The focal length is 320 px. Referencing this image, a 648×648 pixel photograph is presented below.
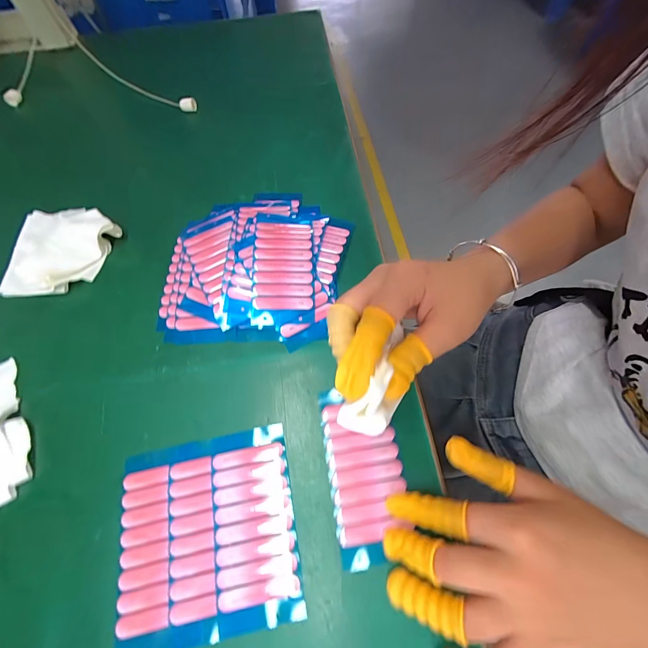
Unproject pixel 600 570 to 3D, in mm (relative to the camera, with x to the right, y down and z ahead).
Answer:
(145, 129, 163)

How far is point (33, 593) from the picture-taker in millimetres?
218

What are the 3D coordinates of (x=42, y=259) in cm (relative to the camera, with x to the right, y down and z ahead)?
(-27.5, -6.4, 32.2)

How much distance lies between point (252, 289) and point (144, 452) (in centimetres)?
15.2

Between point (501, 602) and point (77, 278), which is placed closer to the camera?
point (501, 602)

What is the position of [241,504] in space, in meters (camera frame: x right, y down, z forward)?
(-0.059, 0.128, 0.231)

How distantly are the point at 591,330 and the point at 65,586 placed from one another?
1.545 feet

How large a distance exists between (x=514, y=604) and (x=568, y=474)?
0.180 meters

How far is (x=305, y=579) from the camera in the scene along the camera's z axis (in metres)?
0.211

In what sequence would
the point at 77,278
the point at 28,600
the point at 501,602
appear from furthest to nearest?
the point at 77,278, the point at 28,600, the point at 501,602

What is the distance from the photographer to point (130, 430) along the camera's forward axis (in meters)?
0.259

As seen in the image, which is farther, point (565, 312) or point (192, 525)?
point (565, 312)

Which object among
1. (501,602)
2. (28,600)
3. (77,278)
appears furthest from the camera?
(77,278)

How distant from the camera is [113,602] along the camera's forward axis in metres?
0.212

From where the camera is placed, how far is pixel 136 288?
12.41 inches

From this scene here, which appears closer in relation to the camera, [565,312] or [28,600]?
[28,600]

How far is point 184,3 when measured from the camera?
0.690 metres

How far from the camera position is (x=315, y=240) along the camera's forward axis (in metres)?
0.313

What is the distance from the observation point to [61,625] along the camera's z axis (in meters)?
0.210

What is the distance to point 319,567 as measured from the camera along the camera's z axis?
0.213 meters

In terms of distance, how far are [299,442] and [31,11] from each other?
695 millimetres

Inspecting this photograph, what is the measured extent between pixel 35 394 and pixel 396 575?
30.8 cm

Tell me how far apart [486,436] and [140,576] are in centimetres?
33.1
